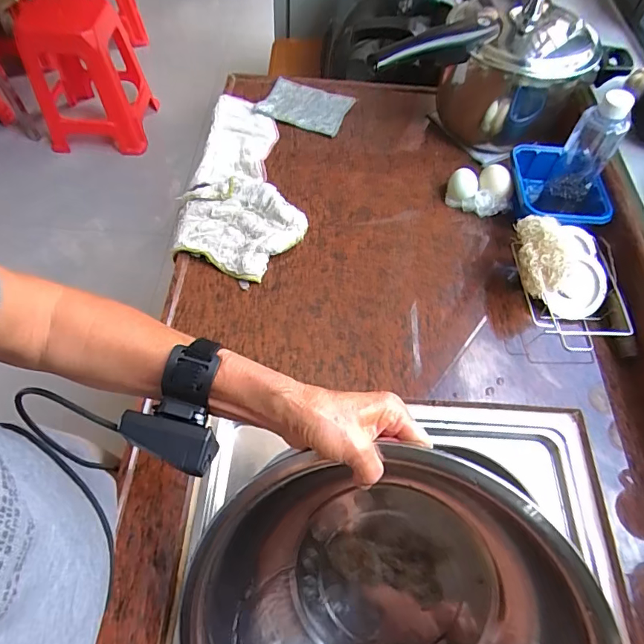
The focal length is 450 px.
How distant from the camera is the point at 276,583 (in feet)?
1.448

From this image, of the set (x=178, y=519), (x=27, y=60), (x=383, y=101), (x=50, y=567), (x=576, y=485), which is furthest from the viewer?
(x=27, y=60)

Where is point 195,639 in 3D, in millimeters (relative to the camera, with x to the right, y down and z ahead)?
(-103, 259, 368)

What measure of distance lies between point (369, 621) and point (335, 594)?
0.041m

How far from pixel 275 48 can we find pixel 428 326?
139.8 cm

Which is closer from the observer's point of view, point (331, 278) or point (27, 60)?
point (331, 278)

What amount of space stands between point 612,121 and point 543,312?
0.241 metres

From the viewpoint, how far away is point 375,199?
66.6cm

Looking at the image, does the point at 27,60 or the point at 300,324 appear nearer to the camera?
the point at 300,324

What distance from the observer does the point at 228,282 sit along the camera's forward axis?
22.85 inches

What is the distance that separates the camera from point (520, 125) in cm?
69.3

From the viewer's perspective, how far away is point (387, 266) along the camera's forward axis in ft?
1.989

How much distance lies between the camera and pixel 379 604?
436 millimetres

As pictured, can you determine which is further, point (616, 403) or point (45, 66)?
point (45, 66)

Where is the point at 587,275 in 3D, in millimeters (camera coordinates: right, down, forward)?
(339, -60, 569)

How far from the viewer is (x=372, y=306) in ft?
1.878

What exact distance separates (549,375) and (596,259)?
161 mm

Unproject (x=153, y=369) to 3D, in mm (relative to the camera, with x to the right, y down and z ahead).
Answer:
(-125, 35, 330)

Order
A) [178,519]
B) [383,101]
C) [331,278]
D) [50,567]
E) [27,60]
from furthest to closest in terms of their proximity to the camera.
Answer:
[27,60] → [383,101] → [331,278] → [178,519] → [50,567]

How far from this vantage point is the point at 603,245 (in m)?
0.578

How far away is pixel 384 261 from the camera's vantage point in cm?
60.9

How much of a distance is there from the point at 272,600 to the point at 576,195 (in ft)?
2.077

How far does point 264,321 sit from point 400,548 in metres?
0.291
